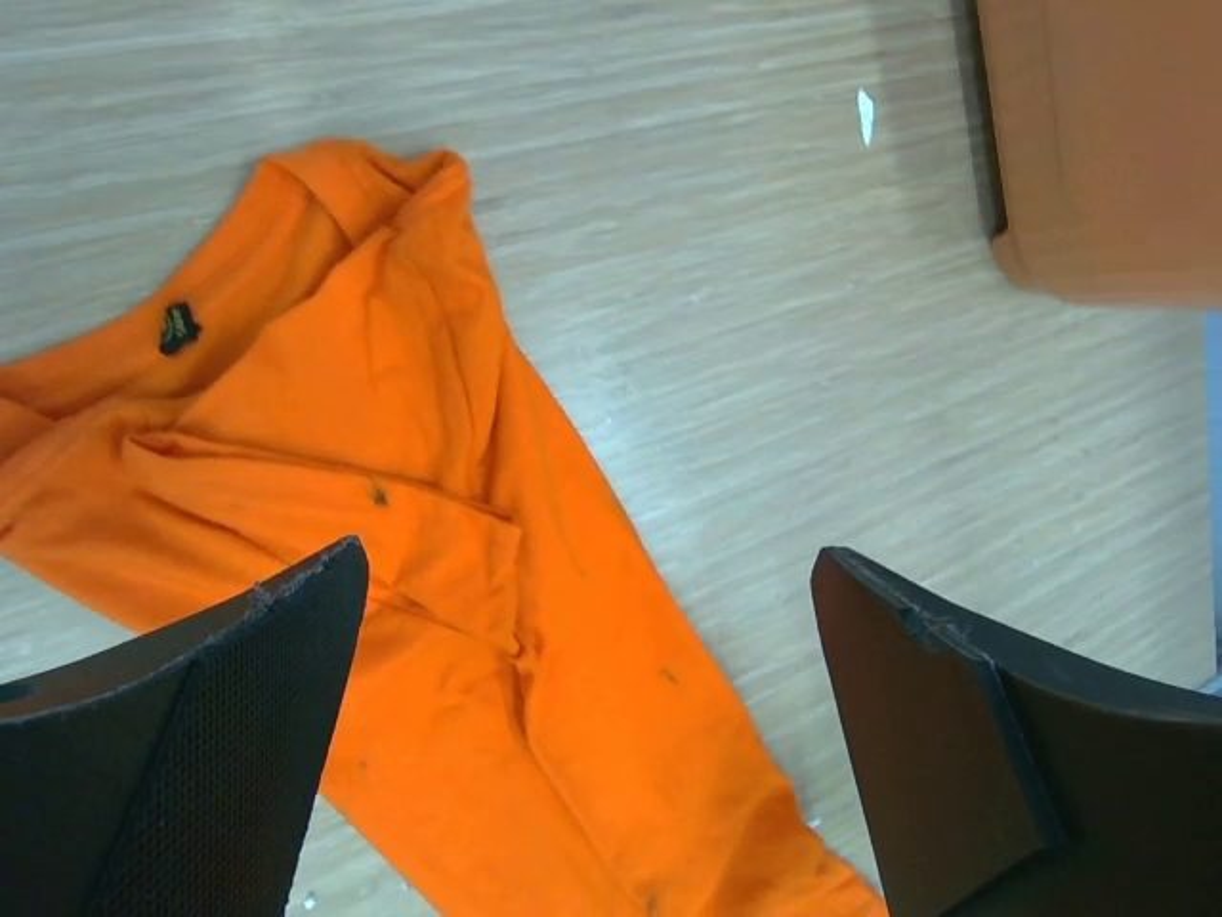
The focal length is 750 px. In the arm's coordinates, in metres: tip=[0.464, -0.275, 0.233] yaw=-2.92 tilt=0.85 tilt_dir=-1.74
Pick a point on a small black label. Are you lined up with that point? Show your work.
Small black label: pixel (180, 329)
Going straight down, the gripper lands at: (416, 458)
Error right in the image ≈ -0.091 m
Error up in the image ≈ 0.056 m
Image right, in the arm's axes = (cos(yaw), sin(yaw)) = (cos(-2.92), sin(-2.92)) = (-0.976, -0.220)
Image up, in the arm's axes = (-sin(yaw), cos(yaw)) = (0.220, -0.976)
Move = error right · image right + error up · image up = -0.091 · (-0.976, -0.220) + 0.056 · (0.220, -0.976) = (0.101, -0.035) m
New position = tip + move = (0.464, -0.275) + (0.101, -0.035) = (0.565, -0.310) m
Distance to move = √(0.101² + (-0.035)²) = 0.107 m
Lined up (within 0.02 m)? 0.107 ≥ 0.02, so no
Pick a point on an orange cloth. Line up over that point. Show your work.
Orange cloth: pixel (545, 753)
Going straight down, the gripper lands at: (416, 458)
Error right in the image ≈ 0.061 m
Error up in the image ≈ -0.156 m
Image right, in the arm's axes = (cos(yaw), sin(yaw)) = (cos(-2.92), sin(-2.92)) = (-0.976, -0.220)
Image up, in the arm's axes = (-sin(yaw), cos(yaw)) = (0.220, -0.976)
Move = error right · image right + error up · image up = 0.061 · (-0.976, -0.220) + (-0.156) · (0.220, -0.976) = (-0.094, 0.139) m
New position = tip + move = (0.464, -0.275) + (-0.094, 0.139) = (0.370, -0.136) m
Distance to move = √((-0.094)² + 0.139²) = 0.168 m
Lined up already (within 0.02 m)? 0.168 ≥ 0.02, so no
